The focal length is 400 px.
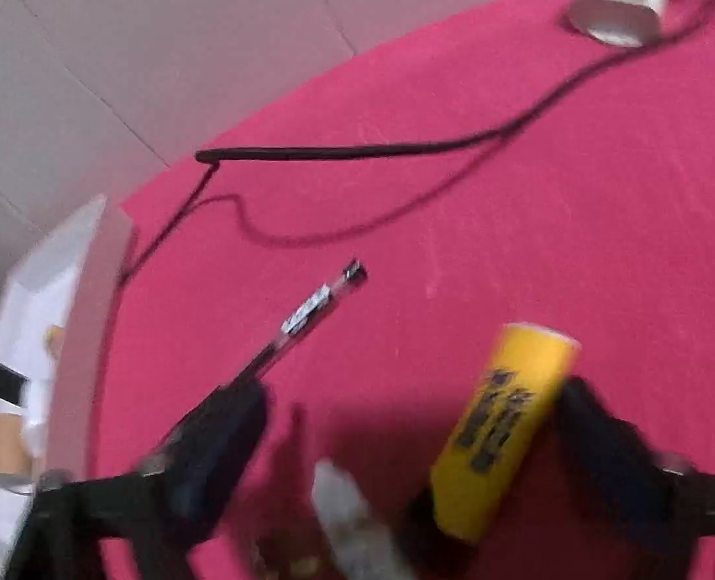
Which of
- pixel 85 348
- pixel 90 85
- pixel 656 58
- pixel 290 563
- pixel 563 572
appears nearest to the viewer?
pixel 563 572

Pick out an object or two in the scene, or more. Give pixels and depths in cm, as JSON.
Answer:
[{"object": "yellow tube", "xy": [502, 428], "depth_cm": 9.9}]

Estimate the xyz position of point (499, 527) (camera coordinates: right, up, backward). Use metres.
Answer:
(0.039, -0.071, -0.099)

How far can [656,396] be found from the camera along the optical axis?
3.63 inches

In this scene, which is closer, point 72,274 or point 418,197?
point 418,197

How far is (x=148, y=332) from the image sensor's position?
0.732ft

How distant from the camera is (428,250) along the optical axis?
0.512 feet

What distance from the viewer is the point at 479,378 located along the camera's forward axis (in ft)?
0.406

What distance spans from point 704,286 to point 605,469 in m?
0.076

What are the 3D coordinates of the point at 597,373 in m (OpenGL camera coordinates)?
(0.072, -0.027, -0.105)

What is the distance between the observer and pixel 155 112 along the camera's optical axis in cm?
28.2

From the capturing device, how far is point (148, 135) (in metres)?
0.298

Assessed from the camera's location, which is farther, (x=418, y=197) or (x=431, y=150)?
(x=418, y=197)

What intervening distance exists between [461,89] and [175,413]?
8.84 inches

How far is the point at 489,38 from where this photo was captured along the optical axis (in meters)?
0.207

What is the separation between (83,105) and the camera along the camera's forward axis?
0.259 m

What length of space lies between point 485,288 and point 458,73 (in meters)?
0.139

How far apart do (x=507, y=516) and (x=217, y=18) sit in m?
0.323
